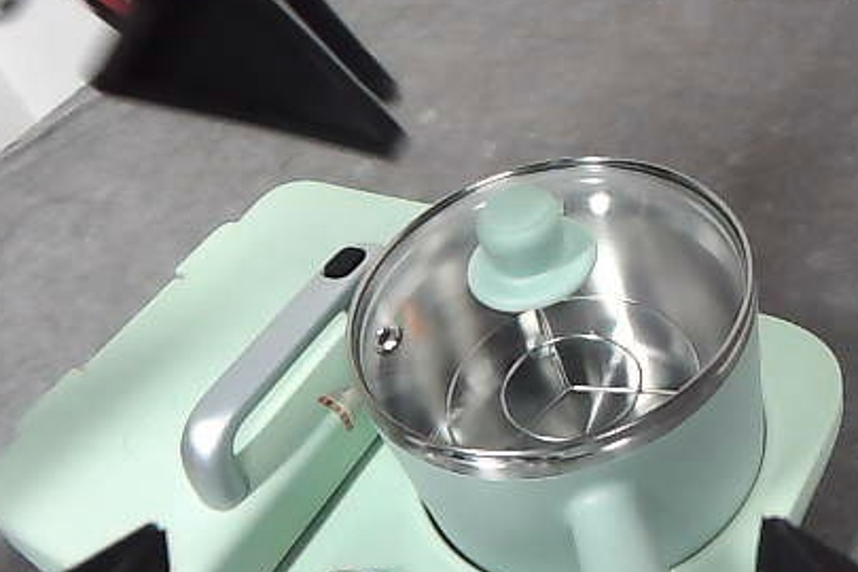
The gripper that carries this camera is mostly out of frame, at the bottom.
Question: How far must you still advance to be level with the steel rack at [583, 373]?
Answer: Around 24.2 centimetres forward.

Question: gripper to the steel rack at [583, 373]: go left or go right?
Answer: Right for the steel rack at [583, 373].

